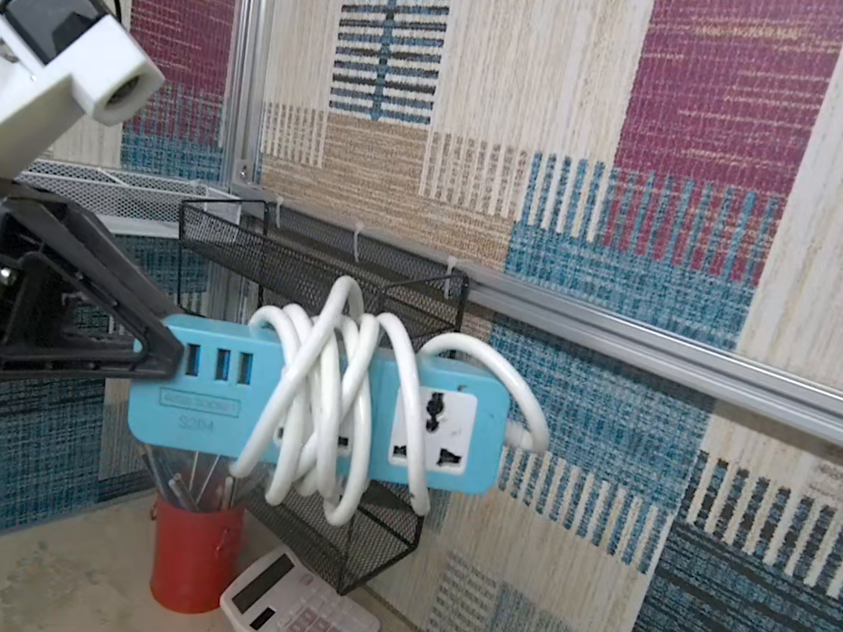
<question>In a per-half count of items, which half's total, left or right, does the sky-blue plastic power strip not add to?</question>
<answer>Right</answer>
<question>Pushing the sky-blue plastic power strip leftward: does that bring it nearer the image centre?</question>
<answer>No</answer>
